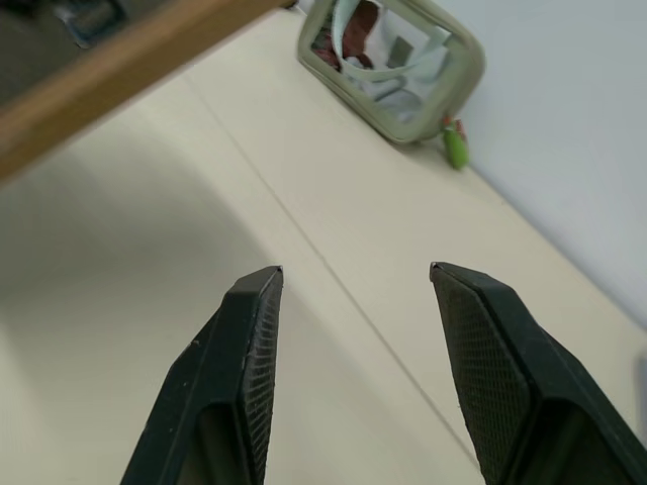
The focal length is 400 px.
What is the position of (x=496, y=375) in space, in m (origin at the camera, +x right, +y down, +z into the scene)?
(0.030, 0.022, 0.066)

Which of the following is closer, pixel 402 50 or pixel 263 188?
pixel 263 188

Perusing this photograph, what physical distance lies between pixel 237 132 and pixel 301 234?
0.138m

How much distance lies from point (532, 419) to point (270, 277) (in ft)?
0.179

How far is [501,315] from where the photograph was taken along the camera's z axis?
0.226ft

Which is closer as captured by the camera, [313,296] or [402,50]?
[313,296]

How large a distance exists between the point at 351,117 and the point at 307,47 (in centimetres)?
13.5

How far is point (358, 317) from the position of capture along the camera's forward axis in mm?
311

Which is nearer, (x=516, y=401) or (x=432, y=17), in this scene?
(x=516, y=401)

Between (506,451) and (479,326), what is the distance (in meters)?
0.020

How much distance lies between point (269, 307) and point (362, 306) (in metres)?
0.247

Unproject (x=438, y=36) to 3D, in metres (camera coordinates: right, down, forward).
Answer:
(0.154, -0.266, 0.507)

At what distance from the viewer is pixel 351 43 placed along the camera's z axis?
22.30 inches

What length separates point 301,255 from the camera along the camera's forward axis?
33.3cm

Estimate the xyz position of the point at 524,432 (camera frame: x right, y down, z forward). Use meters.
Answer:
(0.032, 0.029, 0.060)

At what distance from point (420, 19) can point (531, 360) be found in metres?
0.557

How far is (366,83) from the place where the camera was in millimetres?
577

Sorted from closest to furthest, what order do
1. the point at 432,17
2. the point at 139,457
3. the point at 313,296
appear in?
the point at 139,457 < the point at 313,296 < the point at 432,17

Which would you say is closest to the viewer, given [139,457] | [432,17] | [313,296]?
[139,457]

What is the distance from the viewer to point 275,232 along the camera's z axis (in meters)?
0.338

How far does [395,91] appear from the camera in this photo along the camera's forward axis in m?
0.565

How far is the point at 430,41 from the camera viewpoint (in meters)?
0.515

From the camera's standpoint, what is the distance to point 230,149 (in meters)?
0.384
